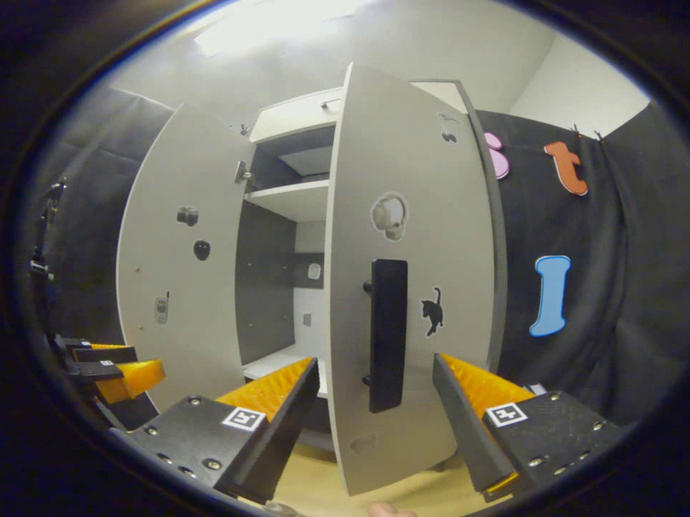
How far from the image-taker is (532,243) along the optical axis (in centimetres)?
57.6

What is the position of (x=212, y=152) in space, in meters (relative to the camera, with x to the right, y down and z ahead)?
(-0.266, -0.232, 0.350)

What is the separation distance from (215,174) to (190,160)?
0.238ft

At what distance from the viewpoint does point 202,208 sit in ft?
1.162

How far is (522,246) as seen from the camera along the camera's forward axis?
59.4 centimetres

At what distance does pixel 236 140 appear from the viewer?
1.329 ft

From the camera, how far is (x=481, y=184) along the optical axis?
0.314m

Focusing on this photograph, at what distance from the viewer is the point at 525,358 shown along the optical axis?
0.557 m

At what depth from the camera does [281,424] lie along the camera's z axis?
0.069 meters

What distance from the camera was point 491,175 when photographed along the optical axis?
319 millimetres

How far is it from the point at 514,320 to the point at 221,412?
83.3 centimetres

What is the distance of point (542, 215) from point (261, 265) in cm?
90.1

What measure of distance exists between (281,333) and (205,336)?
0.307 meters

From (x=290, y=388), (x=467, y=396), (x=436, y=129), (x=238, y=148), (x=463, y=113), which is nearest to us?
(x=467, y=396)

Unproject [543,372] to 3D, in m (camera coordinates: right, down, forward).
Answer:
(0.724, 0.488, 0.509)

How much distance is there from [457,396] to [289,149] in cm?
64.1

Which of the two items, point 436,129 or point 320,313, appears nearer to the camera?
point 436,129

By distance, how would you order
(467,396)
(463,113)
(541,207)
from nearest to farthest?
(467,396) → (463,113) → (541,207)

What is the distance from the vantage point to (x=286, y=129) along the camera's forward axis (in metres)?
0.460

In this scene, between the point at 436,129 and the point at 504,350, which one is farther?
the point at 504,350

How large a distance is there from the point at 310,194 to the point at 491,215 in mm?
356

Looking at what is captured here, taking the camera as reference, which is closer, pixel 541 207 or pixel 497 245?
pixel 497 245

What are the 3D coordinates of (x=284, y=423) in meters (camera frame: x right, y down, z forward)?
(-0.029, 0.080, 0.073)
